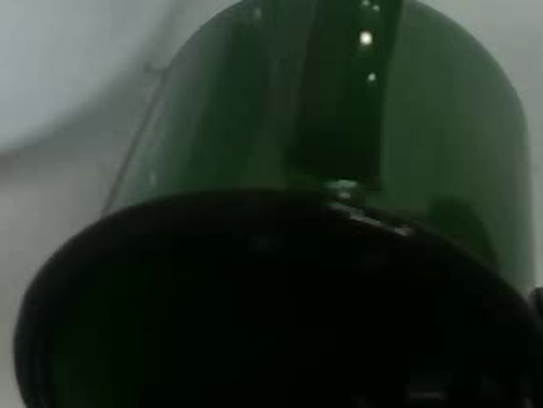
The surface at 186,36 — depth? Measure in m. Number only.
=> 0.319
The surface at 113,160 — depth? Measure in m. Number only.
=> 0.336
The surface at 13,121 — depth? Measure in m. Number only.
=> 0.281
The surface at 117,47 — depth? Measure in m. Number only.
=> 0.258
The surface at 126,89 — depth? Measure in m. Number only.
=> 0.326
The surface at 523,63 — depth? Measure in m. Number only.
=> 0.309
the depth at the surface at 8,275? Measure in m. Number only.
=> 0.353
